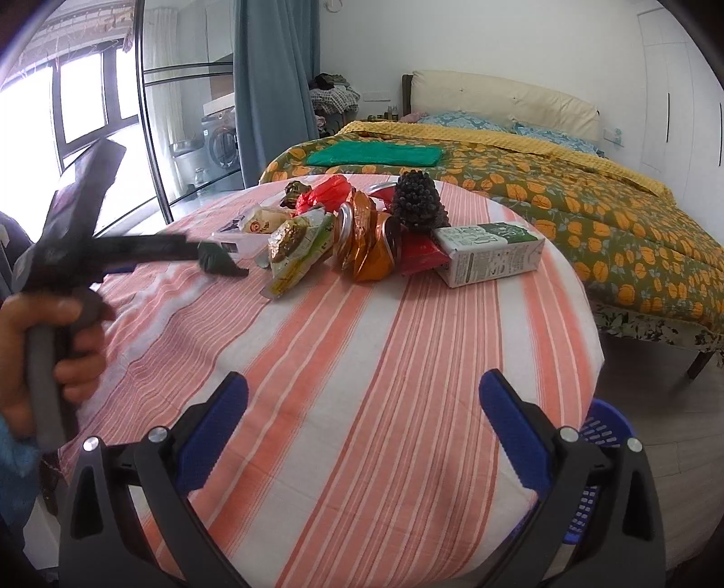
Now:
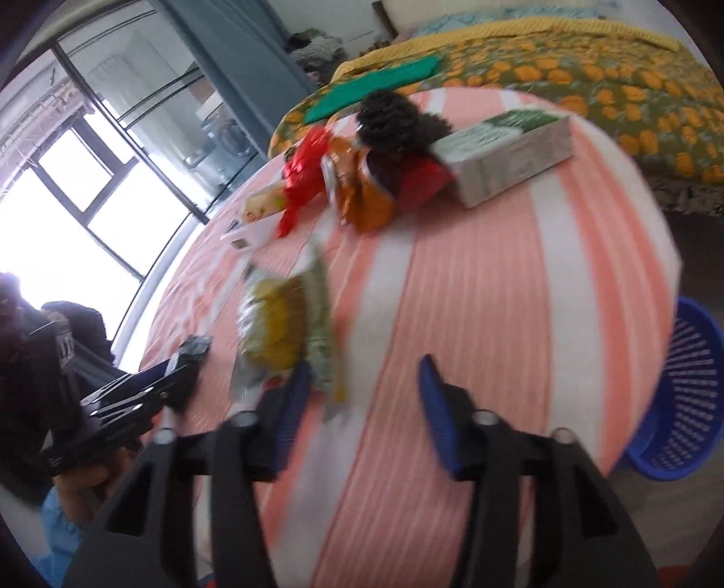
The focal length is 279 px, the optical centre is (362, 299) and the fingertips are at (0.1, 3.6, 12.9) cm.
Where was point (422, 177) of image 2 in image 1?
[421, 252]
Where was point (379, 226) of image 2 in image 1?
[374, 278]
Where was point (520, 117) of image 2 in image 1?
[508, 230]
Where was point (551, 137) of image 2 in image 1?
[526, 251]
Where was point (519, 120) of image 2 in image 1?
[507, 232]
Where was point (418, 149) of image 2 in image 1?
[427, 230]
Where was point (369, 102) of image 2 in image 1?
[409, 179]
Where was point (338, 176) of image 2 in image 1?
[355, 226]
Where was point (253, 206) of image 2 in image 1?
[261, 218]
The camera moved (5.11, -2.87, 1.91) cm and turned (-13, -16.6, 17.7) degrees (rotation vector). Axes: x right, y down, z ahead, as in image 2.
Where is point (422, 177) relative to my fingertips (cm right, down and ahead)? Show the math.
Match in image 1: (421, 252)
Lens distortion: small
Without the rotation = (421, 252) rotated by (13, 16.6, -17.7) degrees = (489, 141)
Disparity in x = 489 - 422 = 67 px
Pixels from centre = 489 - 362 = 127 px
Depth = (focal length * move right - pixels from centre * move ahead) / disparity = (279 * 5.11 - 127 * 1.91) / 67 = (1425.69 - 242.57) / 67 = 1183.12 / 67 = 17.7 cm
Right of the camera ~ 4.2 cm
Down from the camera ~ -8.5 cm
Offset = (right, down, depth) - fingertips = (4.2, -8.5, 17.7) - (0.1, 3.6, 12.9) = (4.1, -12.1, 4.8) cm
Would closing now pinch that exact spot? no
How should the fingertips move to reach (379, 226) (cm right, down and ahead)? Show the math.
Match in image 1: (374, 278)
Lens distortion: small
Without the rotation = (374, 278) rotated by (13, 16.6, -17.7) degrees = (442, 193)
Disparity in x = 442 - 379 = 63 px
Pixels from centre = 442 - 362 = 80 px
Depth = (focal length * move right - pixels from centre * move ahead) / disparity = (279 * 5.11 - 80 * 1.91) / 63 = (1425.69 - 152.8) / 63 = 1272.89 / 63 = 20.2 cm
Right of the camera ~ 1.3 cm
Down from the camera ~ -5.5 cm
Offset = (right, down, depth) - fingertips = (1.3, -5.5, 20.2) - (0.1, 3.6, 12.9) = (1.2, -9.1, 7.3) cm
Would closing now pinch that exact spot? no
